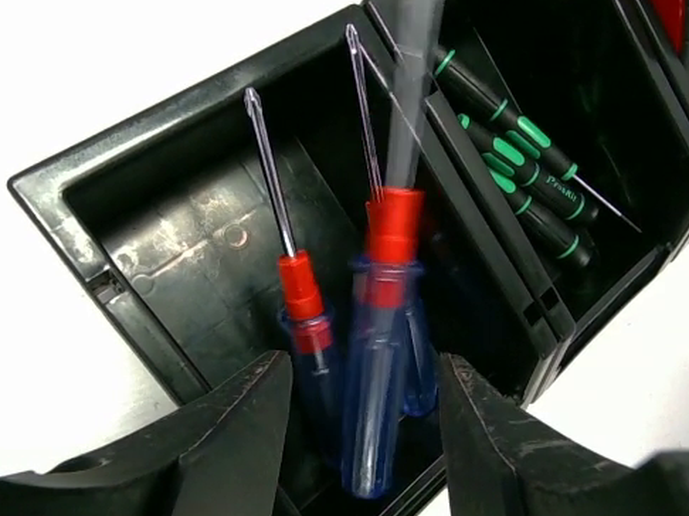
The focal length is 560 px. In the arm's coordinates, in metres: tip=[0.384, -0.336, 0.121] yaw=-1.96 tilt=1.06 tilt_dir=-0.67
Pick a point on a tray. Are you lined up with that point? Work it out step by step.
Tray: at (68, 193)
Going straight down, the gripper lands at: (264, 366)
Gap right in the picture ≈ -0.073 m
Gap up in the picture ≈ 0.044 m
Picture right, in the arm's axes = (cos(yaw), sin(yaw)) = (cos(-1.96), sin(-1.96)) = (-0.379, -0.925)
Picture up, in the arm's axes = (-sin(yaw), cos(yaw)) = (0.925, -0.379)
Move = gap right · picture right + gap up · picture up = -0.073 · (-0.379, -0.925) + 0.044 · (0.925, -0.379) = (0.068, 0.051) m
New position = tip + move = (0.384, -0.336) + (0.068, 0.051) = (0.452, -0.285) m
Length of the move = √(0.068² + 0.051²) = 0.085 m
Lined up (within 0.02 m)? 0.085 ≥ 0.02, so no
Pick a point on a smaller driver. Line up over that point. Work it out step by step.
Smaller driver: at (301, 315)
Going straight down, the gripper lands at: (264, 366)
Gap right in the picture ≈ 0.001 m
Gap up in the picture ≈ 0.018 m
Picture right, in the arm's axes = (cos(yaw), sin(yaw)) = (cos(-1.96), sin(-1.96)) = (-0.379, -0.925)
Picture up, in the arm's axes = (-sin(yaw), cos(yaw)) = (0.925, -0.379)
Move = gap right · picture right + gap up · picture up = 0.001 · (-0.379, -0.925) + 0.018 · (0.925, -0.379) = (0.016, -0.008) m
New position = tip + move = (0.384, -0.336) + (0.016, -0.008) = (0.400, -0.344) m
Length of the move = √(0.016² + (-0.008)²) = 0.018 m
Lined up to begin with (within 0.02 m)? 0.018 < 0.02, so yes
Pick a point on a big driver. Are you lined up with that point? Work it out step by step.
Big driver: at (376, 386)
Going straight down, the gripper lands at: (264, 366)
Gap right in the picture ≈ 0.028 m
Gap up in the picture ≈ -0.008 m
Picture right, in the arm's axes = (cos(yaw), sin(yaw)) = (cos(-1.96), sin(-1.96)) = (-0.379, -0.925)
Picture up, in the arm's axes = (-sin(yaw), cos(yaw)) = (0.925, -0.379)
Move = gap right · picture right + gap up · picture up = 0.028 · (-0.379, -0.925) + (-0.008) · (0.925, -0.379) = (-0.018, -0.023) m
New position = tip + move = (0.384, -0.336) + (-0.018, -0.023) = (0.366, -0.359) m
Length of the move = √((-0.018)² + (-0.023)²) = 0.029 m
Lined up (within 0.02 m)? 0.029 ≥ 0.02, so no
